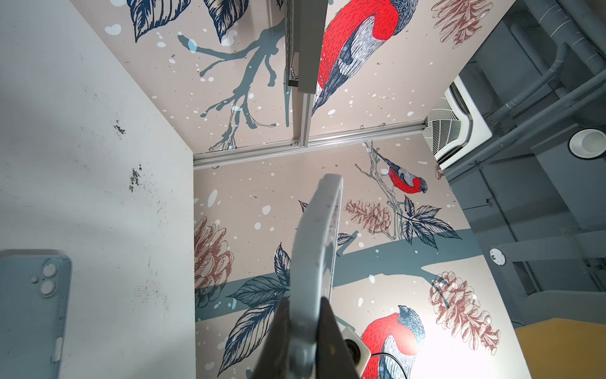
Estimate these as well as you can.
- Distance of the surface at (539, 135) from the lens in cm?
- 166.5 cm
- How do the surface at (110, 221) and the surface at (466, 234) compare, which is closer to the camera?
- the surface at (110, 221)
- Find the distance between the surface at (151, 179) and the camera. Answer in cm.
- 48.7 cm
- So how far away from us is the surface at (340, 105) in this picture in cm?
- 74.0 cm
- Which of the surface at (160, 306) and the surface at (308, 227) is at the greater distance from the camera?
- the surface at (160, 306)
